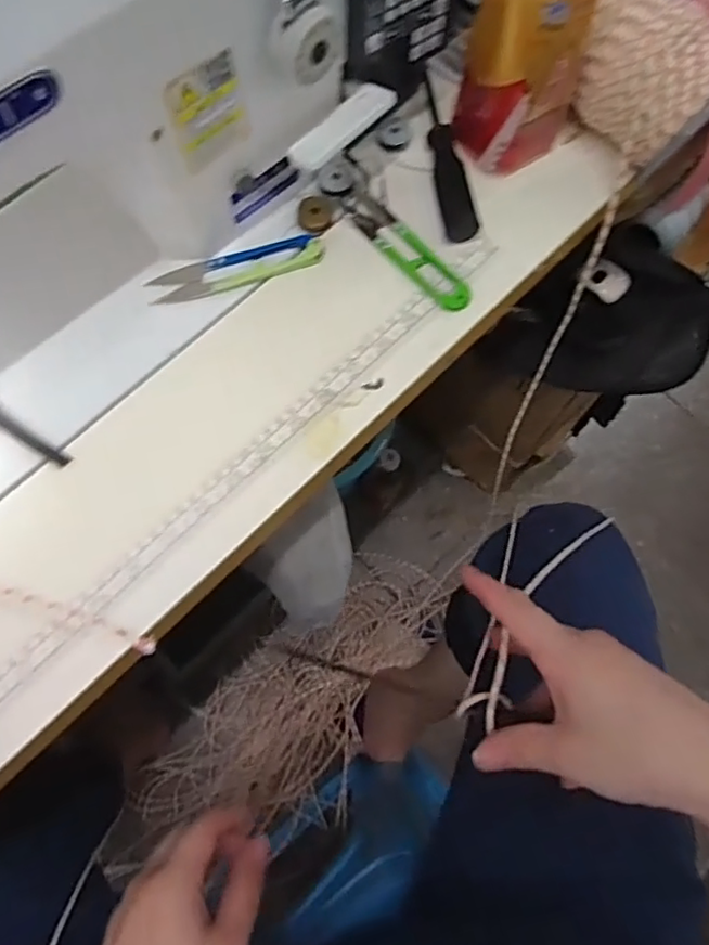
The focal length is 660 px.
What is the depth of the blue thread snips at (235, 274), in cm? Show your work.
Opposite edges: (149, 286), (322, 241)
Physical size ≈ 12.1 cm
Apparent size = √((322 - 149)² + (286 - 241)²) = 179 px
Depth = focal length × physical size / apparent size = 660 × 12.1 / 179 = 44.6 cm
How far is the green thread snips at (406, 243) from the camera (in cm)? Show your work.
Opposite edges: (346, 194), (467, 307)
Physical size ≈ 11.1 cm
Apparent size = √((467 - 346)² + (307 - 194)²) = 166 px
Depth = focal length × physical size / apparent size = 660 × 11.1 / 166 = 44.1 cm
